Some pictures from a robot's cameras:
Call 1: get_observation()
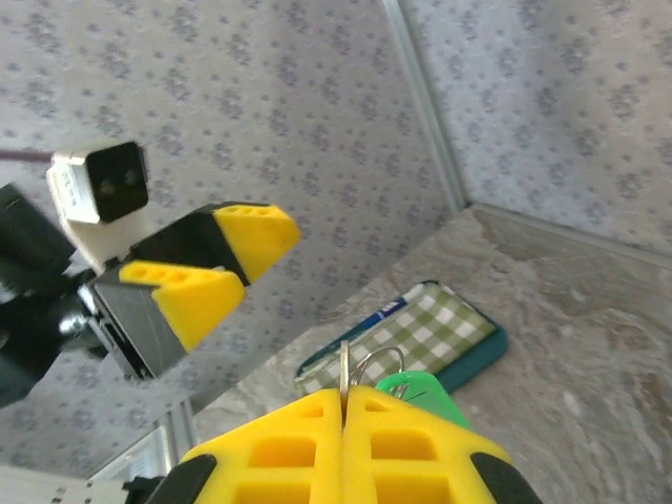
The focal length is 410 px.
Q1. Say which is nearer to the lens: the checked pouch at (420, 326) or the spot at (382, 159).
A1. the checked pouch at (420, 326)

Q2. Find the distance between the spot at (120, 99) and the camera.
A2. 61 centimeters

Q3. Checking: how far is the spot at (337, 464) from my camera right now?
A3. 6 centimeters

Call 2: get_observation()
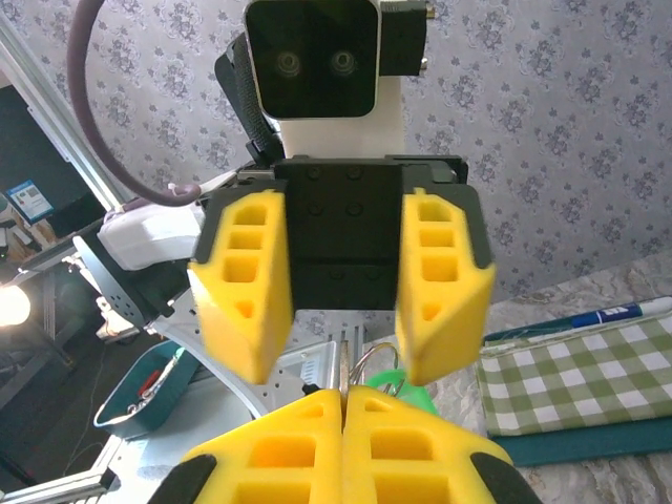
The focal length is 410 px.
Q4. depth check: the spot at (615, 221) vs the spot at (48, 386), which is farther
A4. the spot at (48, 386)

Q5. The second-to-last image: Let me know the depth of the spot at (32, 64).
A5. 55 centimeters

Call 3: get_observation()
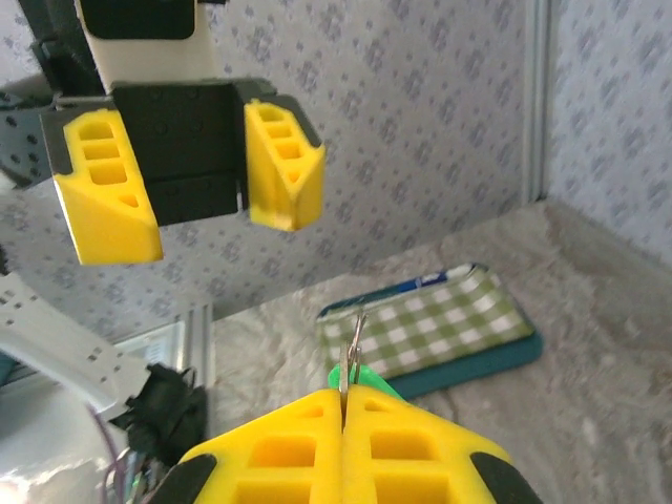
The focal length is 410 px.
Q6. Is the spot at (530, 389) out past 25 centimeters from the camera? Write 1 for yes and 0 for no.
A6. 1

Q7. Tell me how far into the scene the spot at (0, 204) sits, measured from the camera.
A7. 63 centimeters

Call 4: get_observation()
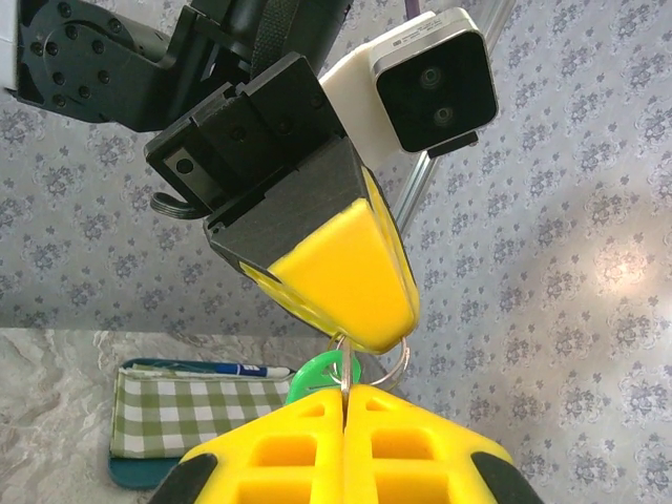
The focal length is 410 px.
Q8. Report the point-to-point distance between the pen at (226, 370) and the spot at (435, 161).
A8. 59 centimeters

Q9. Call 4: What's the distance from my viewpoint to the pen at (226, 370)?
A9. 69 centimeters

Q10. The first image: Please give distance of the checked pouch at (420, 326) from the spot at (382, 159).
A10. 36 centimeters

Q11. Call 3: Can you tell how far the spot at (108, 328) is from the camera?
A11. 80 centimeters

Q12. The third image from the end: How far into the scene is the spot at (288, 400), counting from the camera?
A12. 50 centimeters

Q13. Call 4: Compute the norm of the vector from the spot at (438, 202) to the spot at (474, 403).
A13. 41 centimeters

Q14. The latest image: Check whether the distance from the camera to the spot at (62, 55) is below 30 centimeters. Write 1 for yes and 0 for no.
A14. 1

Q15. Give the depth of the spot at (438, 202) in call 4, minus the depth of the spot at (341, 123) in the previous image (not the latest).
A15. 16 centimeters

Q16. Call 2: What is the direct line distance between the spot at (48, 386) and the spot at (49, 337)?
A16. 38 centimeters

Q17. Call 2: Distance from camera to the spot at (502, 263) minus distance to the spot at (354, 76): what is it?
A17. 61 centimeters

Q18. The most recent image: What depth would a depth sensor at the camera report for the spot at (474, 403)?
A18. 73 centimeters

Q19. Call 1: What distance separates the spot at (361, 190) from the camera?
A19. 84 centimeters

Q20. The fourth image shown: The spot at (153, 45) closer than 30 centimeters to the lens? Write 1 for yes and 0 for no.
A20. 1

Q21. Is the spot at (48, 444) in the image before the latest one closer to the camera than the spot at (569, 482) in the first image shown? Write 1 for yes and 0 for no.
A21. 0

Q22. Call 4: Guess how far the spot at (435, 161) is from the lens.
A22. 88 centimeters

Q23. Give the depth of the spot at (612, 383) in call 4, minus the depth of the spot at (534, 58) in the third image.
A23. -16 centimeters

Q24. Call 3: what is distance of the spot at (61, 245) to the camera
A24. 70 centimeters

